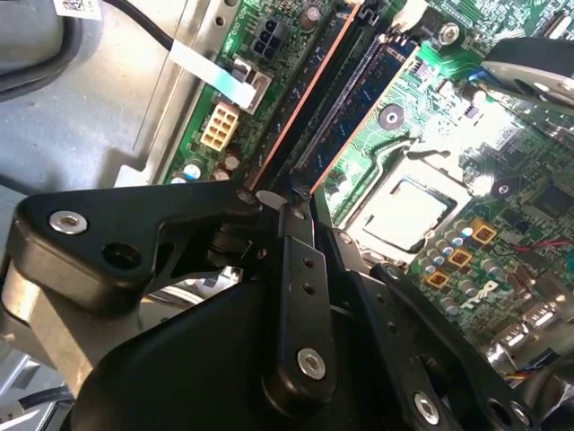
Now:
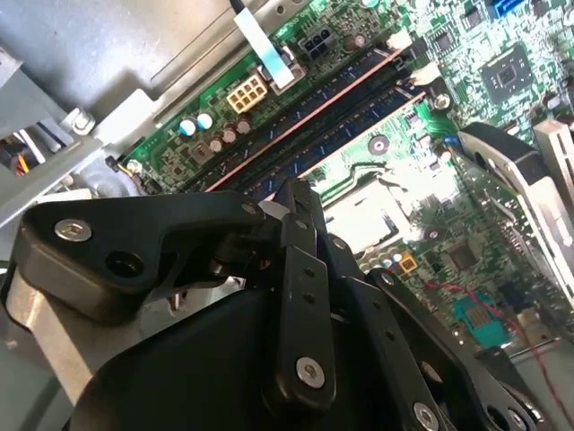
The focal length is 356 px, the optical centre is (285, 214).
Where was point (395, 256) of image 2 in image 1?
[464, 230]
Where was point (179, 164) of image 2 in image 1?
hidden
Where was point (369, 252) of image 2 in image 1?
[430, 237]
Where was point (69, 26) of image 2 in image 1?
[42, 133]
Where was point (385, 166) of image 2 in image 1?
[409, 137]
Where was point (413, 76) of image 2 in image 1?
[395, 23]
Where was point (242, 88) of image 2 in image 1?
[212, 123]
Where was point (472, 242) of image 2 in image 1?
[560, 180]
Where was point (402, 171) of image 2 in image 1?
[432, 135]
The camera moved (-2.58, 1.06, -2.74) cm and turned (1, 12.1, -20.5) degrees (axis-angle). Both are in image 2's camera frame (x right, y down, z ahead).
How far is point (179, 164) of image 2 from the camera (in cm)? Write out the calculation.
Same point in image 1: hidden, so can't triangulate
Depth by eye: about 20.3 cm
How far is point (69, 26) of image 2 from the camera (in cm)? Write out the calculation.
Same point in image 1: (42, 133)
Lens distortion: small
Without the rotation = (42, 133) rotated by (-1, -12.1, 20.5) degrees = (-30, 17)
Shift in x = -30 - 69 = -99 px
Pixels from centre = -30 - 285 = -315 px
Depth = (focal length * move right - pixels from centre * move ahead) / shift = (356 * (-2.58) - (-315) * (-2.74)) / (-99) = (-918.48 - 863.1) / (-99) = -1781.58 / (-99) = 18.0 cm
